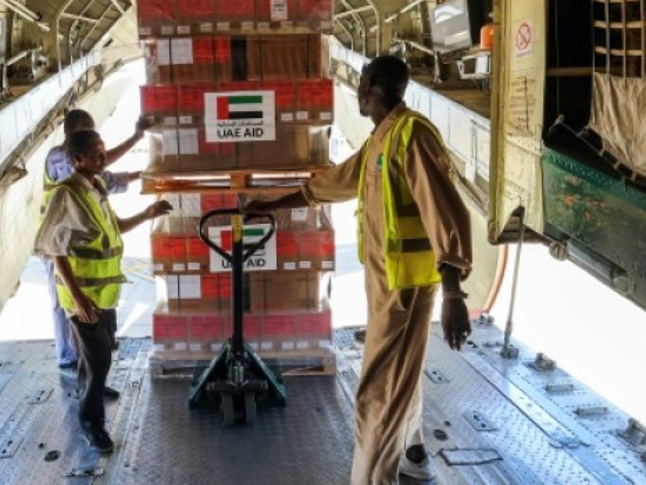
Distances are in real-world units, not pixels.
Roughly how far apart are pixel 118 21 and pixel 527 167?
11.8 metres

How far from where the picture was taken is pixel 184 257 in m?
5.49

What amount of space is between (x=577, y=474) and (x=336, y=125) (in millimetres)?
15464

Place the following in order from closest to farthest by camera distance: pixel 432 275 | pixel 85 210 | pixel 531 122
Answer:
pixel 432 275
pixel 85 210
pixel 531 122

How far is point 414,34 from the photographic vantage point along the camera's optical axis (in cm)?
1338

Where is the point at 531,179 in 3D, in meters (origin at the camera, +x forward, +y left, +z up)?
(6.05, -1.84, 0.57)

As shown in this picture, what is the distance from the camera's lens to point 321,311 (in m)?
5.71

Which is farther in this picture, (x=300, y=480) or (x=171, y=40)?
(x=171, y=40)

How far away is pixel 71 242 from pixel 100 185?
56cm

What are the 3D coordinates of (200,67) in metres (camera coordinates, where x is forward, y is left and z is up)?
(5.02, 0.98, 1.40)

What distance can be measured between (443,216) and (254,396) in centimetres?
249

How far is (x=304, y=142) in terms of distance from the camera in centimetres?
521

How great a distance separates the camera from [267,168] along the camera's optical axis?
16.5 feet

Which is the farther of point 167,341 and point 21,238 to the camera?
point 21,238

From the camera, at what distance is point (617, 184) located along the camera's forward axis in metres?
5.06

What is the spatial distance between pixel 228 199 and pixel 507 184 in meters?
2.77

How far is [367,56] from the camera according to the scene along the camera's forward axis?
47.2ft

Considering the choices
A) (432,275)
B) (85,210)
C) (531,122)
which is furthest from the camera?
(531,122)

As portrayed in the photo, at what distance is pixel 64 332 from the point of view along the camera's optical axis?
18.7ft

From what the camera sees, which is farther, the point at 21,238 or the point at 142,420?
the point at 21,238

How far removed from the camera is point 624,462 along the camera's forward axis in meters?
4.57

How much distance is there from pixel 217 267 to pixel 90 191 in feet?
4.83

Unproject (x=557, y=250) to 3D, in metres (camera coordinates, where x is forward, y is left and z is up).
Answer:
(5.96, -2.01, -0.06)
